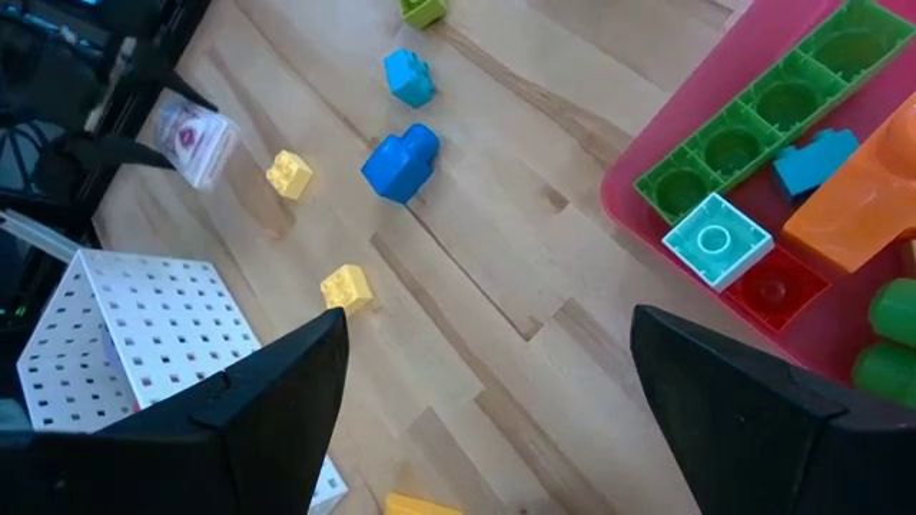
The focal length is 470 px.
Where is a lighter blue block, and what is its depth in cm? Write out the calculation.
Position in the image: (717, 241)
Edge pixels: (691, 213), (746, 269)
Size in the image = √((746 − 691)² + (269 − 213)²) = 78 px
Real size ≈ 3.4 cm
Distance from the camera = focal length × real size / size in the image = 470 × 3.4 / 78 = 20.5 cm
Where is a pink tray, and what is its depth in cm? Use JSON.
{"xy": [827, 334], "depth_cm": 22.9}
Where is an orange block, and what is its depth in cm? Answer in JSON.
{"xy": [856, 213], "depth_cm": 18.1}
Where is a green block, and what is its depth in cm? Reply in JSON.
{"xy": [860, 37], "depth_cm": 21.3}
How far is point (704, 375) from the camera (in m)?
0.080
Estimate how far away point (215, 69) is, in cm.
54.1
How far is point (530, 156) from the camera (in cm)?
32.4
